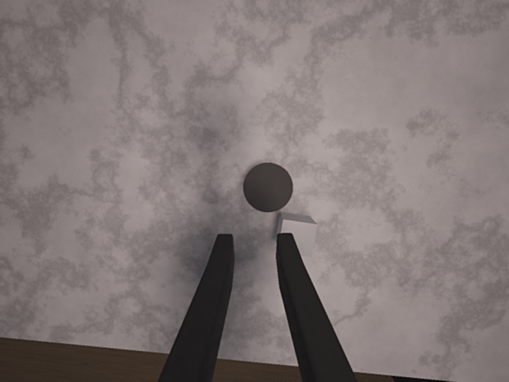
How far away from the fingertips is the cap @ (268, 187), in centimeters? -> 11.5 centimeters.
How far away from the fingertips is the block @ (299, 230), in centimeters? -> 10.8 centimeters.
